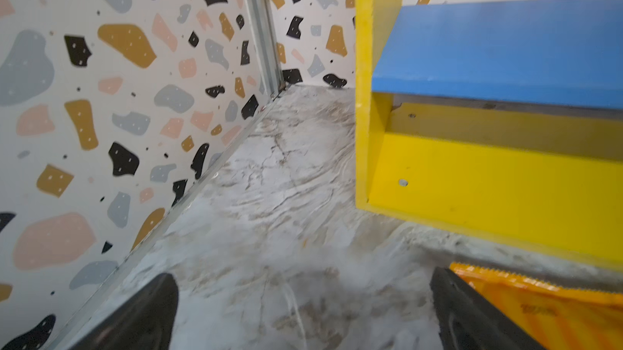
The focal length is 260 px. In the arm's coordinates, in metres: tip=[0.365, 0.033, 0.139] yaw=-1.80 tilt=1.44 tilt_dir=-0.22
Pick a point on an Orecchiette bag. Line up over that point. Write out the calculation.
Orecchiette bag: pixel (579, 313)
Spot straight below the gripper: below the image
Gap right in the image ~ 0.144 m
Gap up in the image ~ 0.016 m
Image right, in the arm's axes = (cos(yaw), sin(yaw)) = (cos(-1.80), sin(-1.80)) = (-0.227, -0.974)
Image up, in the arm's axes = (-sin(yaw), cos(yaw)) = (0.974, -0.227)
Move = gap right * image right + gap up * image up = 0.144 * (-0.227, -0.974) + 0.016 * (0.974, -0.227) = (-0.017, -0.144) m
Target = tip + move = (0.365, 0.033) + (-0.017, -0.144) = (0.348, -0.111) m
Distance to move = sqrt((-0.017)**2 + (-0.144)**2) = 0.145 m
Lined up before the move (within 0.02 m)? 0.145 >= 0.02, so no
